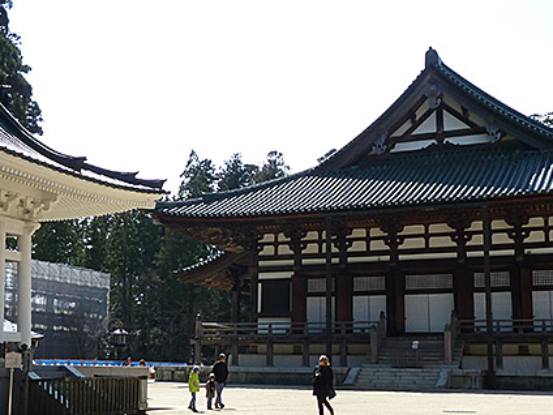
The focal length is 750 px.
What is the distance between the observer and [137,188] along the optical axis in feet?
54.1

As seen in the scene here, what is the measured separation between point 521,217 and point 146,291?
4502cm

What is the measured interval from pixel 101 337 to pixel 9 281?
1108 centimetres

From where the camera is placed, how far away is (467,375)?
23.3 m

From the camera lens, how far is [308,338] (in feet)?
90.3

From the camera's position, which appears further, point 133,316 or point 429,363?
point 133,316

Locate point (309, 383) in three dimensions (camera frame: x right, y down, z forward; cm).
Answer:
(120, 628, 2684)

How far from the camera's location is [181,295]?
202 feet

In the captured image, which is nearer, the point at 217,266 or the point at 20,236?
the point at 20,236

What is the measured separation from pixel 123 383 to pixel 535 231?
17477mm

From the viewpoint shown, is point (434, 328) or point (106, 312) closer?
point (434, 328)

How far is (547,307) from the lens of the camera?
26.3 metres

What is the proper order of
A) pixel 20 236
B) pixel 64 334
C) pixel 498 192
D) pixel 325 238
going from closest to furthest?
pixel 20 236, pixel 498 192, pixel 325 238, pixel 64 334

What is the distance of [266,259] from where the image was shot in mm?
30807

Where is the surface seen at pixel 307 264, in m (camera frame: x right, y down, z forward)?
(1.23, 2.26, 29.85)

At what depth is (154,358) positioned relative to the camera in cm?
6132

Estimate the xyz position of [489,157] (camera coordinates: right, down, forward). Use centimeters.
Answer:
(828, -195, 2884)

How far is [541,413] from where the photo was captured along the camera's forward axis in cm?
1469

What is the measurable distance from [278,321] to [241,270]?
3.89 meters

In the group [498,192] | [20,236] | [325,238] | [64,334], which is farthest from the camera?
[64,334]

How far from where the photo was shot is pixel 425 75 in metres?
30.1

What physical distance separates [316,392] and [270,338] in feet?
46.0

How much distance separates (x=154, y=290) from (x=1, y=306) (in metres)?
51.0
